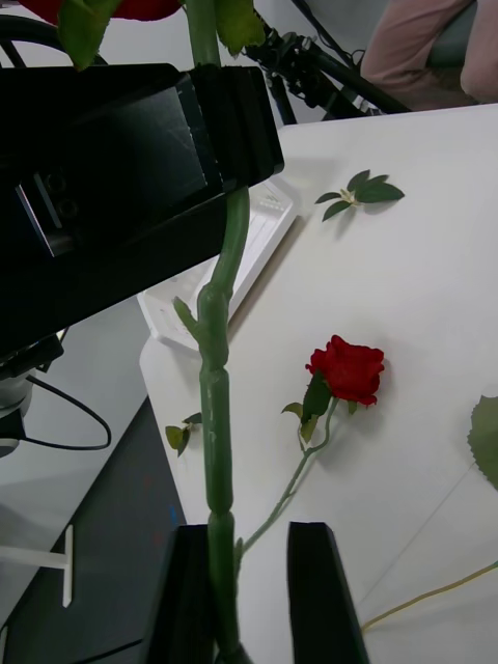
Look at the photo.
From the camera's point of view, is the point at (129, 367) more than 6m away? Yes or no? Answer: No
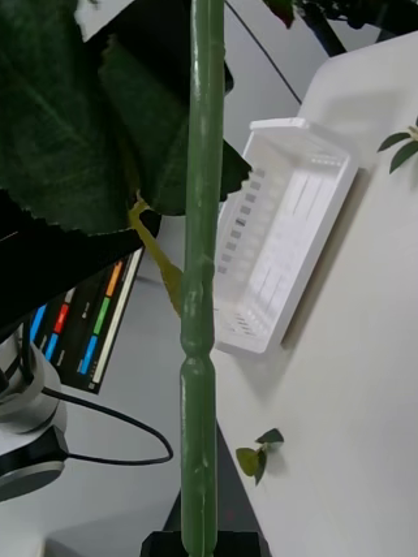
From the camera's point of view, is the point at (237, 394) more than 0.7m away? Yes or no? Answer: Yes
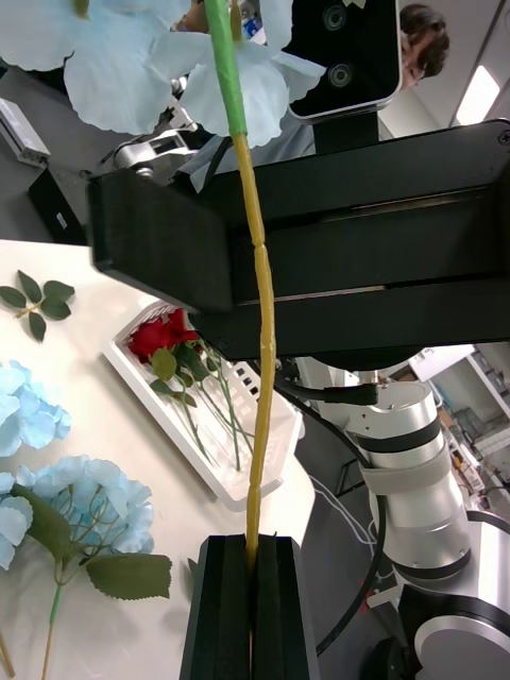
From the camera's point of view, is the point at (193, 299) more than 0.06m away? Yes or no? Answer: Yes
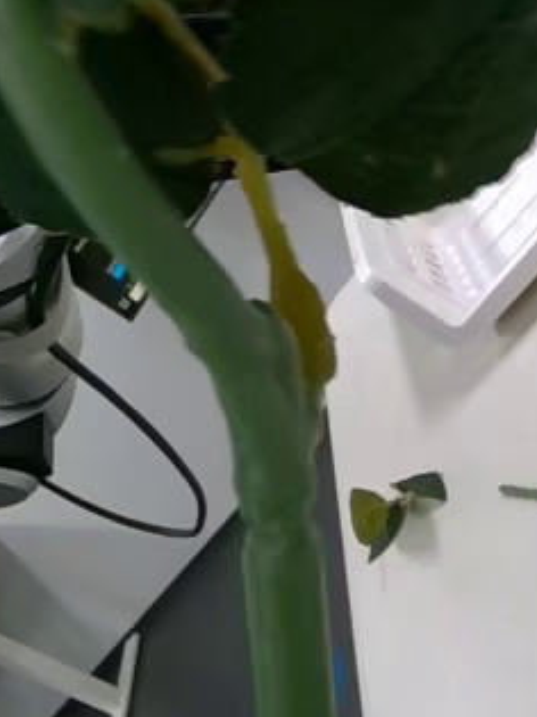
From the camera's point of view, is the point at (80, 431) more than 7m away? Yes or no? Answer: No
